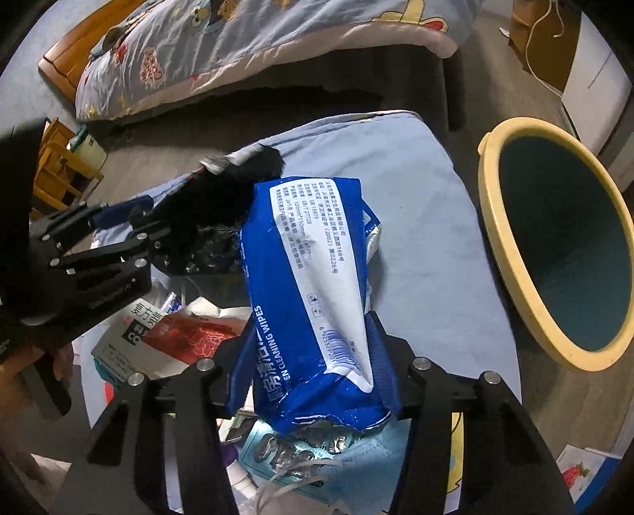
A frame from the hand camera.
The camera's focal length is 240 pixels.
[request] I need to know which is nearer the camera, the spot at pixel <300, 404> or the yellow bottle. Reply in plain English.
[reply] The camera can't see the yellow bottle from here.
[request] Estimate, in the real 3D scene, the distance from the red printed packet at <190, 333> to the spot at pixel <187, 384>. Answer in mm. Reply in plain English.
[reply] Between the red printed packet at <190, 333> and the spot at pixel <187, 384>, the distance is 95 mm.
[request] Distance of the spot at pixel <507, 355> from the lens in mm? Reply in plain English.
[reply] From the lens, the spot at pixel <507, 355> is about 125 mm away.
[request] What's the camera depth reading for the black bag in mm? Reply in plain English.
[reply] From the lens, the black bag is about 163 mm away.
